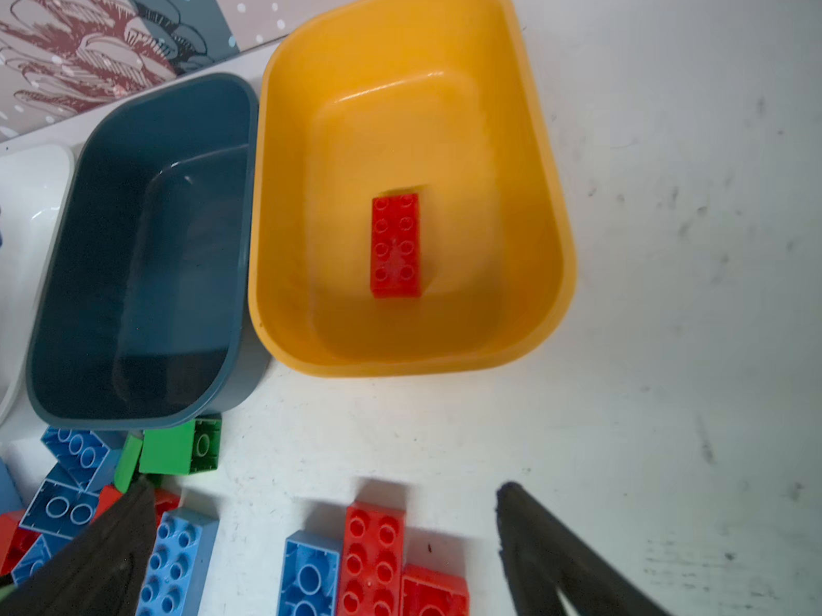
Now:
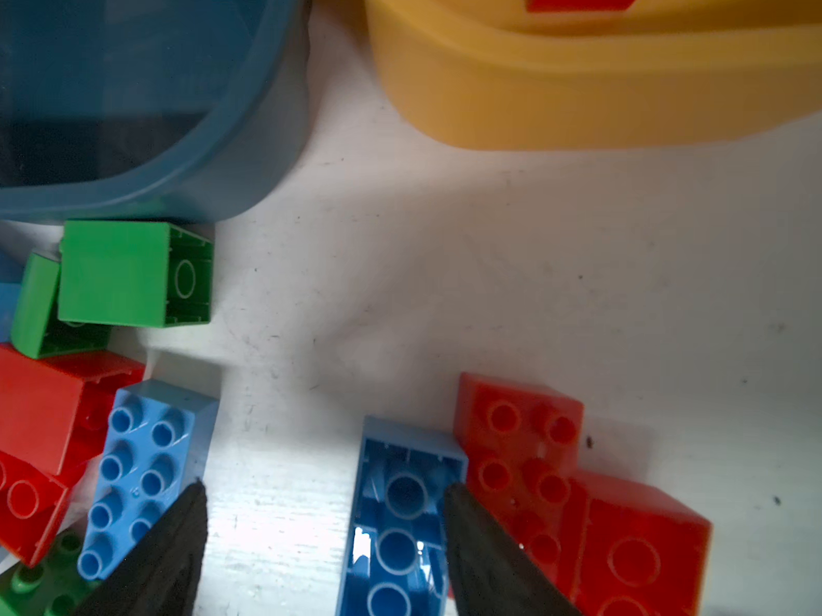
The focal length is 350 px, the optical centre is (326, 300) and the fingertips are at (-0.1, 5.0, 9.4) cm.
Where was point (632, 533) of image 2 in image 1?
[430, 602]
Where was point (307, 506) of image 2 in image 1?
[266, 594]
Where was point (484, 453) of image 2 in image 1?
[348, 550]
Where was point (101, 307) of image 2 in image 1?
[159, 464]
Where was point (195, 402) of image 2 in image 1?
[204, 520]
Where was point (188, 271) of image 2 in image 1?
[204, 441]
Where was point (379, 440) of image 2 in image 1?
[294, 542]
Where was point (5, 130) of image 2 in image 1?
[123, 362]
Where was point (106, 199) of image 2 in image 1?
[166, 424]
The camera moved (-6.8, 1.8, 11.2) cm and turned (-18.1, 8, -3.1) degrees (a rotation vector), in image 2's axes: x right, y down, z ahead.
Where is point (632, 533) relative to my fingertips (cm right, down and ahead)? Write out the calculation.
In image 1: (430, 602)
Lens distortion: small
Without the rotation = (430, 602) rotated by (18.1, -8, 3.1) degrees = (354, 444)
Shift in x = 354 - 632 = -278 px
Pixels from centre = 354 - 326 = 28 px
Depth = (focal length × move right - pixels from centre × move ahead) / shift = (350 × (-6.8) - 28 × 11.2) / (-278) = (-2380 - 313.6) / (-278) = -2693.6 / (-278) = 9.7 cm
Right of the camera ≈ 8.5 cm
Down from the camera ≈ 6.1 cm
Offset = (right, down, depth) - fingertips = (8.5, 6.1, 9.7) - (-0.1, 5.0, 9.4) = (8.6, 1.1, 0.3) cm
Between the fingers? no
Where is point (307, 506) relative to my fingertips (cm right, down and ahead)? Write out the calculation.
In image 1: (266, 594)
Lens distortion: small
Without the rotation = (266, 594) rotated by (18.1, -8, 3.1) degrees = (218, 443)
Shift in x = 218 - 307 = -89 px
Pixels from centre = 218 - 326 = -108 px
Depth = (focal length × move right - pixels from centre × move ahead) / shift = (350 × (-6.8) - (-108) × 11.2) / (-89) = (-2380 - (-1209.6)) / (-89) = -1170.4 / (-89) = 13.2 cm
Right of the camera ≈ -0.7 cm
Down from the camera ≈ 7.3 cm
Offset = (right, down, depth) - fingertips = (-0.7, 7.3, 13.2) - (-0.1, 5.0, 9.4) = (-0.6, 2.3, 3.8) cm
Between the fingers? no
